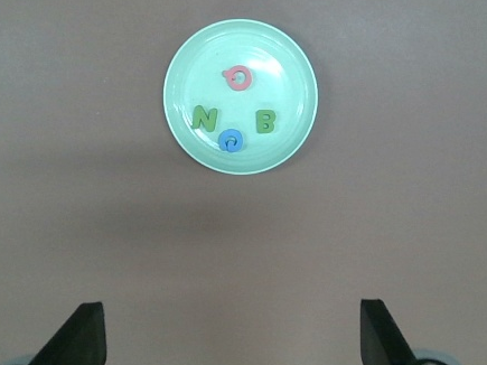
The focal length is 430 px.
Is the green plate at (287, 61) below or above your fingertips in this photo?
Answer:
Above
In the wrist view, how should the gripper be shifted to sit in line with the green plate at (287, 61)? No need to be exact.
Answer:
2 inches right / 5 inches up
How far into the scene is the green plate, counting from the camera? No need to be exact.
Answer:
Approx. 22 inches
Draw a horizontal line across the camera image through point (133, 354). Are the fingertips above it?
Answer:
Yes
